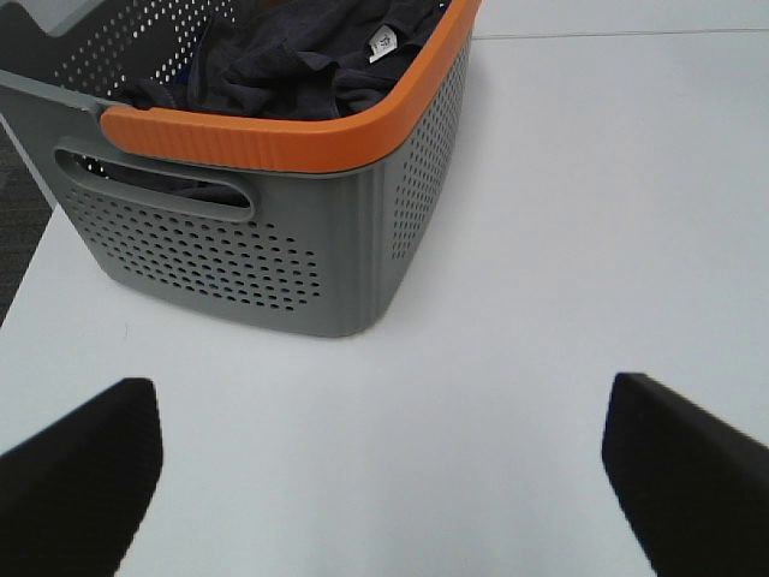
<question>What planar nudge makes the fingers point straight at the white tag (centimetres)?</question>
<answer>0.6 centimeters right, 6.7 centimeters up</answer>
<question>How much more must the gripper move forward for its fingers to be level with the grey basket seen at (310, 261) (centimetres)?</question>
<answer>approximately 23.1 centimeters</answer>
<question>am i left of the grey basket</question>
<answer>no</answer>
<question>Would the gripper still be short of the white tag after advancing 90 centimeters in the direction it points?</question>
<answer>no</answer>
